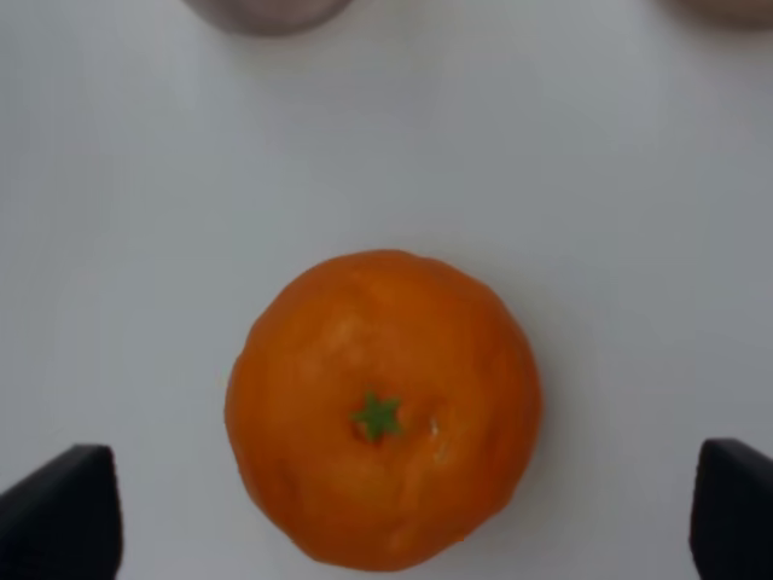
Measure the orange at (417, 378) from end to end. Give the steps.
True span ≈ 6.9 cm
Edges: (257, 503), (506, 310)
Span in the image = √((506 - 257)² + (503 - 310)²) = 315 px
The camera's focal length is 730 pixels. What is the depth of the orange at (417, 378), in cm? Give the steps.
Depth = focal length × true span / span in the image = 730 × 6.9 / 315 = 16.0 cm
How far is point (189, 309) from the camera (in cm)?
21.2
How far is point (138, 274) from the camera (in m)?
0.215
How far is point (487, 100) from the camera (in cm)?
20.2
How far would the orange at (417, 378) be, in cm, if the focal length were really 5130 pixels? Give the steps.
Depth = focal length × true span / span in the image = 5130 × 6.9 / 315 = 112.4 cm
